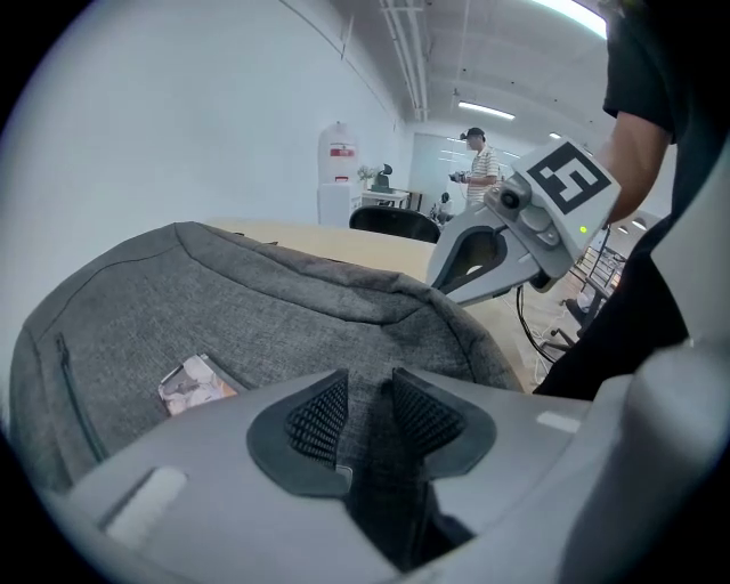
Input: Guess how far the surface at column 275, row 335 is from the lens. I need it in cm.
Output: 13.3
Input: Estimate the true distance between the surface at column 326, row 209 and the surface at column 228, row 163. I need it in cm.
Output: 79.5
Input: distance camera the surface at column 404, row 217
I need it in cm.
Output: 67.0
Input: Depth check: is the surface at column 366, row 324 in front of the surface at column 426, row 159 from the camera's point of view? (Y/N)
Output: Y.
Input: From the surface at column 330, row 307, how far is the surface at column 426, row 159? I need it in cm.
Output: 468.1
Input: how much behind the surface at column 330, row 307 is the surface at column 326, row 209
I need it in cm.
Output: 113.0
Input: If I'm looking through this camera, how far away is the surface at column 228, row 163? I need it in cm.
Output: 54.9
